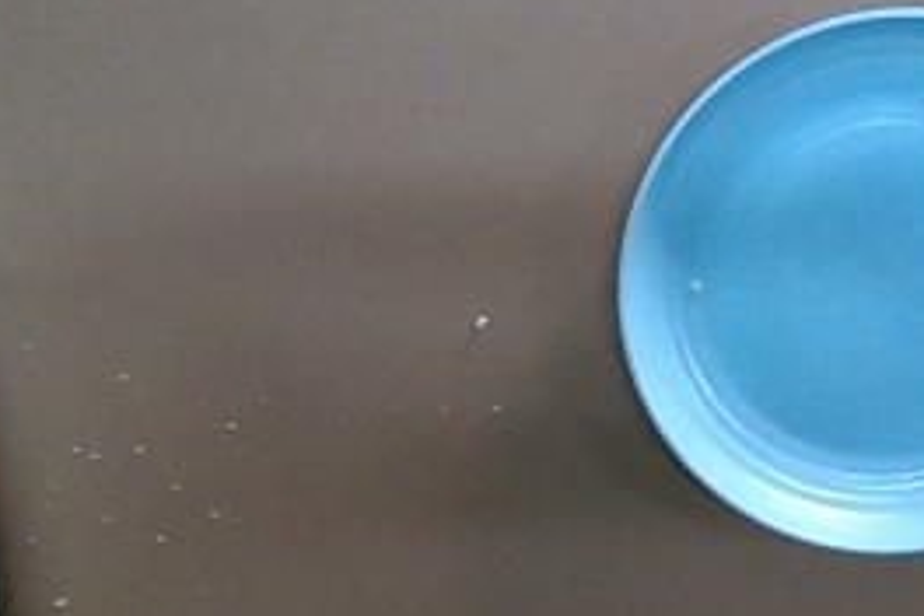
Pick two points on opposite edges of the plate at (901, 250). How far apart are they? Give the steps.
Physical size ≈ 19.7 cm
Edge pixels: (897, 12), (897, 551)
Size in pixels = 551 - 12 = 539 px
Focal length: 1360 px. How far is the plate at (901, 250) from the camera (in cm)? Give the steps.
Distance = focal length * physical size / size in pixels = 1360 * 19.7 / 539 = 49.7 cm
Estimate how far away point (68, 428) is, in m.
0.509
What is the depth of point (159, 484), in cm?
51.5
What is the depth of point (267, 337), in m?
0.503
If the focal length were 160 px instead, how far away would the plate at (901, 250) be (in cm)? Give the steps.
Distance = focal length * physical size / size in pixels = 160 * 19.7 / 539 = 5.8 cm
